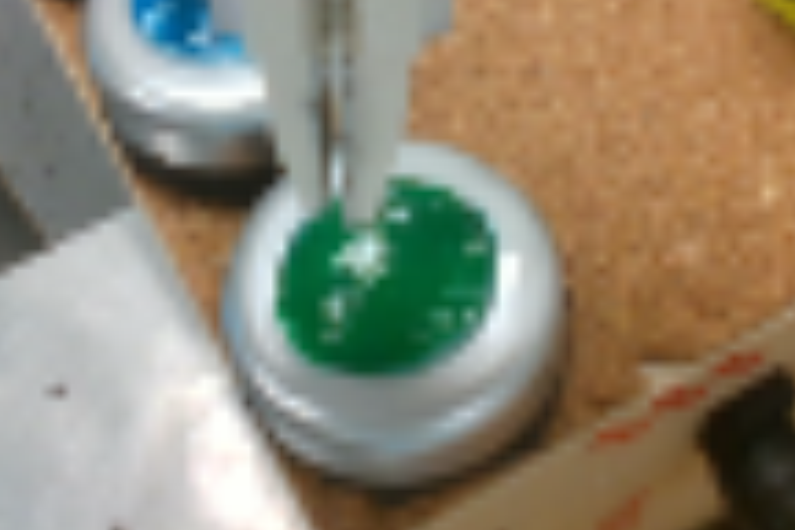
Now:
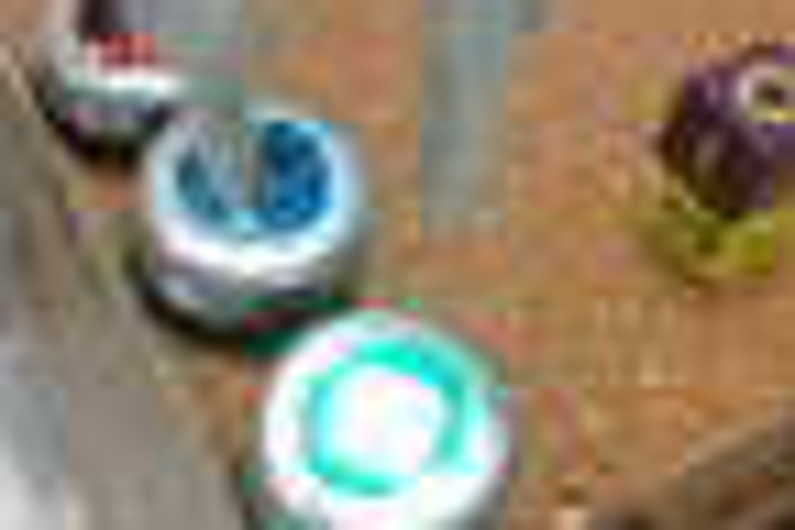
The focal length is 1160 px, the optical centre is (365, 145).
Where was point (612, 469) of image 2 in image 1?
[718, 312]
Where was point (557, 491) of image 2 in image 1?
[643, 345]
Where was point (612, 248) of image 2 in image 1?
[714, 35]
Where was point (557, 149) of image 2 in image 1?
out of view
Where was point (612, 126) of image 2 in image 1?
out of view
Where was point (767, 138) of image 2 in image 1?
out of view
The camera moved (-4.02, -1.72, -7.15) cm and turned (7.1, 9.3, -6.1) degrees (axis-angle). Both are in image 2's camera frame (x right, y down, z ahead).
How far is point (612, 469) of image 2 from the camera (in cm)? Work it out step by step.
Match in image 1: (718, 312)
Lens distortion: small
Without the rotation = (718, 312) rotated by (-7.1, -9.3, 6.1) degrees = (500, 481)
Parallax in x = 500 − 612 = -112 px
Pixels from centre = 500 − 365 = 135 px
Depth = (focal length × move right − pixels from centre × move ahead) / parallax = (1160 × (-4.02) − 135 × (-7.15)) / (-112) = (-4663.2 − (-965.25)) / (-112) = -3697.95 / (-112) = 33.0 cm
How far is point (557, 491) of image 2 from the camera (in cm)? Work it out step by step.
Match in image 1: (643, 345)
Lens distortion: small
Without the rotation = (643, 345) rotated by (-7.1, -9.3, 6.1) degrees = (425, 509)
Parallax in x = 425 − 557 = -132 px
Pixels from centre = 425 − 365 = 60 px
Depth = (focal length × move right − pixels from centre × move ahead) / parallax = (1160 × (-4.02) − 60 × (-7.15)) / (-132) = (-4663.2 − (-429)) / (-132) = -4234.2 / (-132) = 32.1 cm
